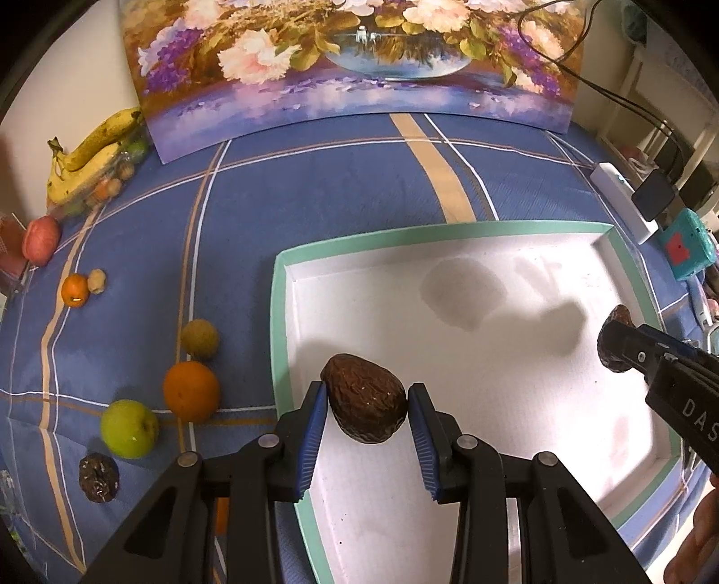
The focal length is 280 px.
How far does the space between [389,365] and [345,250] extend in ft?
0.234

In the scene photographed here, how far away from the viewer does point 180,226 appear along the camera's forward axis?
194 mm

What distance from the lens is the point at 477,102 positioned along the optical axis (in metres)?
0.249

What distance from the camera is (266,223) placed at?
7.49 inches

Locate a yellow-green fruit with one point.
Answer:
[200,338]

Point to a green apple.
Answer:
[129, 429]

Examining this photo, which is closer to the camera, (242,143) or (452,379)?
(452,379)

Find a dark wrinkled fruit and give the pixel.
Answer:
(99, 477)

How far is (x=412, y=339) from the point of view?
0.159 metres

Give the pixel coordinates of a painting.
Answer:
(351, 63)

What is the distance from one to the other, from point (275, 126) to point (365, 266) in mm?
227

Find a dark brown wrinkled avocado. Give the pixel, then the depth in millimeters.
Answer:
[364, 404], 104 millimeters

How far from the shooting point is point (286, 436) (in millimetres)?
77

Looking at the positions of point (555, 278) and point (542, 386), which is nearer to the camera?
point (542, 386)

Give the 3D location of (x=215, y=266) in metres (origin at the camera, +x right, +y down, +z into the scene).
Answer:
(-0.108, -0.036, 0.178)

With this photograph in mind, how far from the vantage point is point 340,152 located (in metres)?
0.223

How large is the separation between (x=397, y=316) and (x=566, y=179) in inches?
10.86

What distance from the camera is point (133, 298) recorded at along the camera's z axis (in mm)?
170

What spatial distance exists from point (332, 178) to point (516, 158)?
20.3cm

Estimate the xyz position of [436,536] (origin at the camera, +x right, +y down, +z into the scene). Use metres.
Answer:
(0.041, 0.124, 0.115)

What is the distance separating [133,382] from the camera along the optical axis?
0.481ft

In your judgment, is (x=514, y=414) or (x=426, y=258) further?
(x=426, y=258)
